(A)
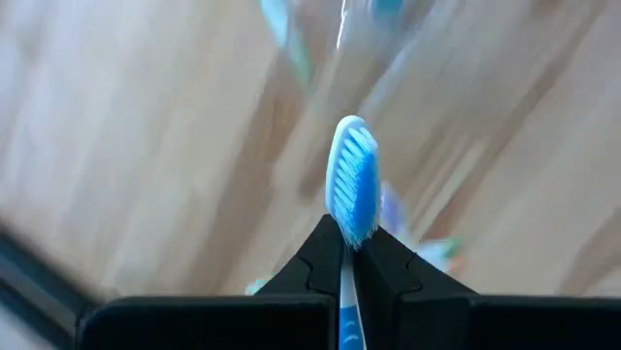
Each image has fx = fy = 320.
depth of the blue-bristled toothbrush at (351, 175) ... 8.9 cm
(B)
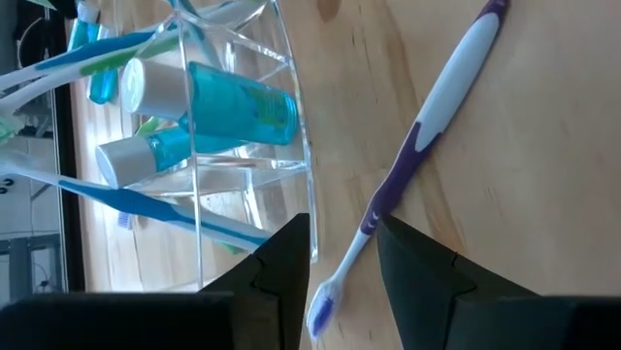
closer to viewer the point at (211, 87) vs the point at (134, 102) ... the point at (134, 102)
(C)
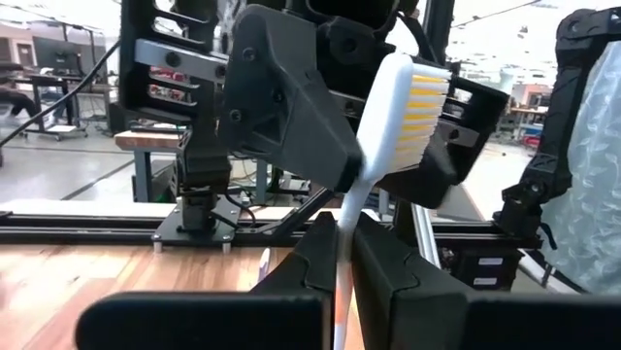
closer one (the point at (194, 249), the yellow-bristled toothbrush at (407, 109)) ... the yellow-bristled toothbrush at (407, 109)
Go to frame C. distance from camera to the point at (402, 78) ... 8.2 cm
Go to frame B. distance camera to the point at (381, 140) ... 16.3 cm
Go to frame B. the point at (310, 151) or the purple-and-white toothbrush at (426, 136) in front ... the purple-and-white toothbrush at (426, 136)
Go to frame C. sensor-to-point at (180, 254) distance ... 48.9 cm
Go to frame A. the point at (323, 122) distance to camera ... 28.1 cm
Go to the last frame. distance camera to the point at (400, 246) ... 7.8 cm
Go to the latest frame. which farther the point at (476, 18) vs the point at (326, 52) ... the point at (476, 18)
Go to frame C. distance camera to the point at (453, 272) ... 58.8 cm
